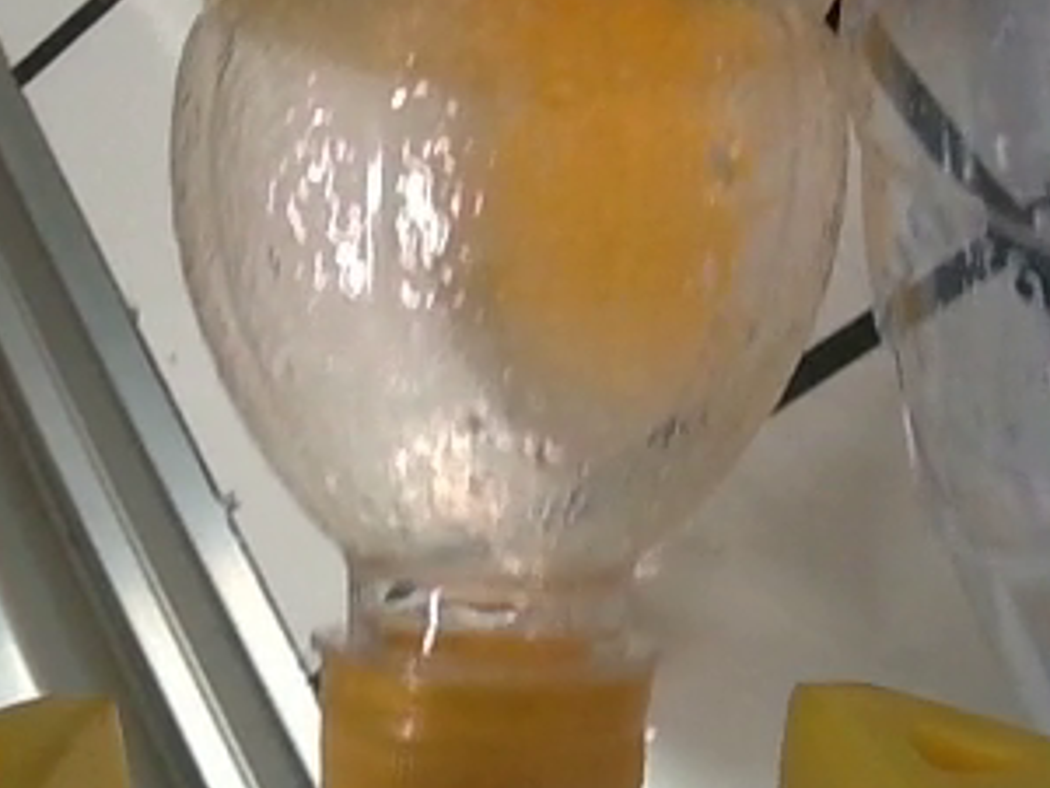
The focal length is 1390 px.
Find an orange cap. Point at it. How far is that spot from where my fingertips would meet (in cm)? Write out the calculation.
Where the fingertips would meet: at (453, 763), depth ≈ 9.3 cm
Orange cap: at (481, 754), depth ≈ 11.3 cm
Forward = object depth - fingertip depth = 11.3 - 9.3 = 2.0 cm
Right of the fingertips ≈ 0.3 cm
Down from the fingertips ≈ 0.7 cm
Straight-line distance = √(forward² + right² + down²) = √(2.0² + 0.3² + 0.7²) = 2.1 cm
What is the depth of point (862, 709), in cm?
8.3
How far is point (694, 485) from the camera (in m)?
0.120
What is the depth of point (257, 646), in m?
0.174
